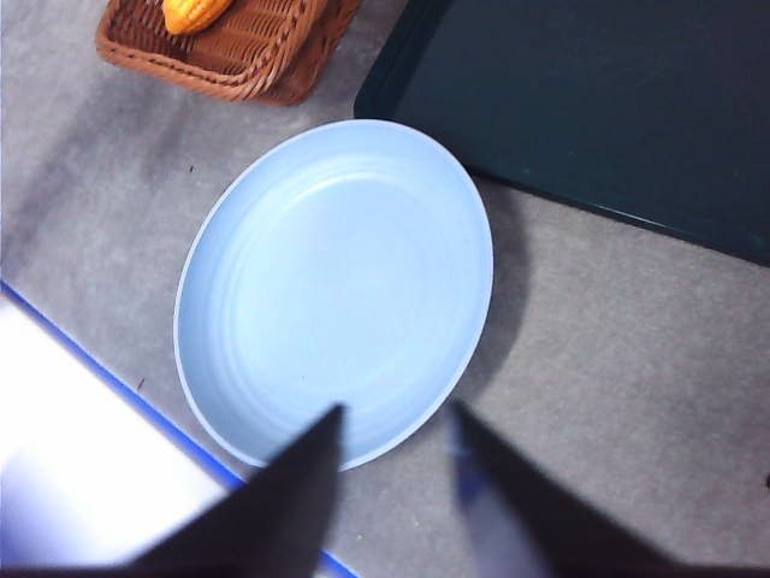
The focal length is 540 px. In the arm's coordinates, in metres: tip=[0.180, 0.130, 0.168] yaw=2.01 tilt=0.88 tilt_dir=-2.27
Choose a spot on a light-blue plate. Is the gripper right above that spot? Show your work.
Light-blue plate: at (335, 283)
Where the gripper would land: (540, 468)
Offset right in the picture ≈ -0.107 m
Offset up in the picture ≈ 0.106 m
Picture right, in the arm's axes = (cos(yaw), sin(yaw)) = (cos(2.01), sin(2.01)) = (-0.425, 0.905)
Picture up, in the arm's axes = (-sin(yaw), cos(yaw)) = (-0.905, -0.425)
Move = offset right · picture right + offset up · picture up = -0.107 · (-0.425, 0.905) + 0.106 · (-0.905, -0.425) = (-0.050, -0.142) m
Target = tip + move = (0.180, 0.130) + (-0.050, -0.142) = (0.130, -0.012) m
Distance to move = √((-0.050)² + (-0.142)²) = 0.151 m
Lined up (within 0.02 m)? 0.151 ≥ 0.02, so no
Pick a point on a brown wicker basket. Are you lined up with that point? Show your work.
Brown wicker basket: at (266, 51)
Where the gripper would land: (540, 468)
Offset right in the picture ≈ -0.115 m
Offset up in the picture ≈ 0.224 m
Picture right, in the arm's axes = (cos(yaw), sin(yaw)) = (cos(2.01), sin(2.01)) = (-0.425, 0.905)
Picture up, in the arm's axes = (-sin(yaw), cos(yaw)) = (-0.905, -0.425)
Move = offset right · picture right + offset up · picture up = -0.115 · (-0.425, 0.905) + 0.224 · (-0.905, -0.425) = (-0.154, -0.199) m
Target = tip + move = (0.180, 0.130) + (-0.154, -0.199) = (0.026, -0.069) m
Distance to move = √((-0.154)² + (-0.199)²) = 0.252 m
Lined up (within 0.02 m)? 0.252 ≥ 0.02, so no
